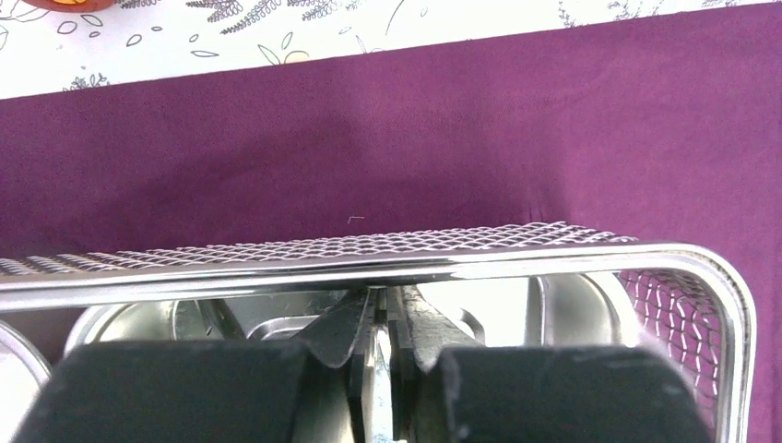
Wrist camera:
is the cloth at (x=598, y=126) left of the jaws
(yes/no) no
